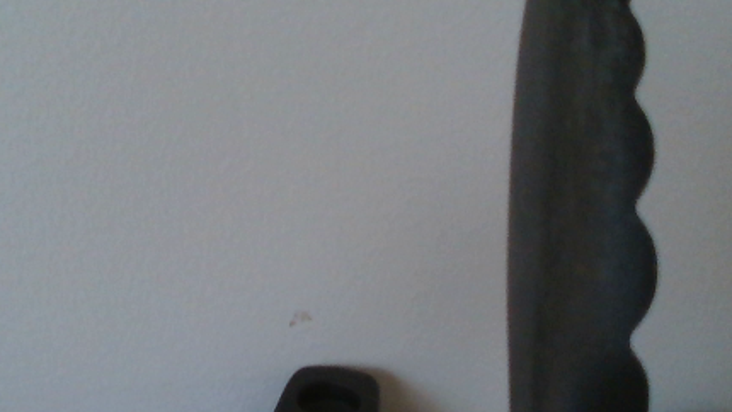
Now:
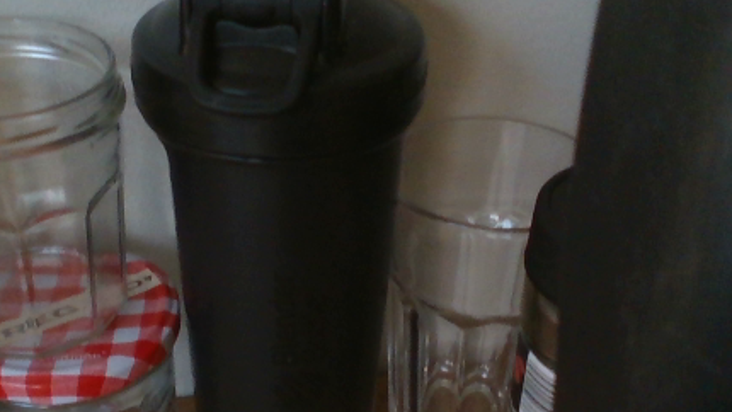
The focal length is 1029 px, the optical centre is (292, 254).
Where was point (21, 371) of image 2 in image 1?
out of view
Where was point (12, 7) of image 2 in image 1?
out of view
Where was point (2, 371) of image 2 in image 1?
out of view
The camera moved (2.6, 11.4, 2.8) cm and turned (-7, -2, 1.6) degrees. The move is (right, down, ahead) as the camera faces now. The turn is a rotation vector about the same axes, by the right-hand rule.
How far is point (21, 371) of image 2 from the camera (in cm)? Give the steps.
Match in image 1: out of view, so can't triangulate
Depth: about 33.7 cm
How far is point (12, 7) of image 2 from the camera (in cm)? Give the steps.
Match in image 1: out of view, so can't triangulate
Depth: about 35.7 cm
